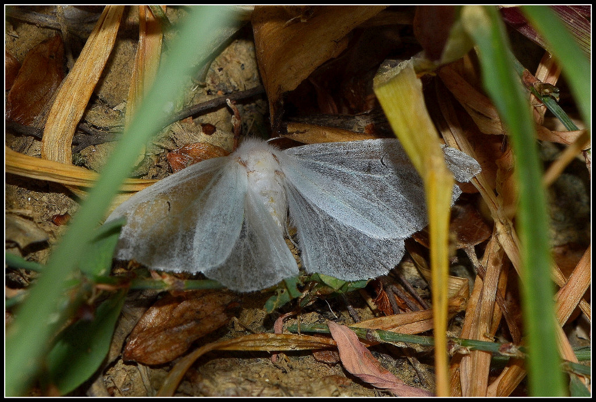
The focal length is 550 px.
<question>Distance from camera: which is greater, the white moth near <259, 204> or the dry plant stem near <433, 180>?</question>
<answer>the white moth</answer>
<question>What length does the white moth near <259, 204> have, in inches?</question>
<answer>~1.8 in</answer>
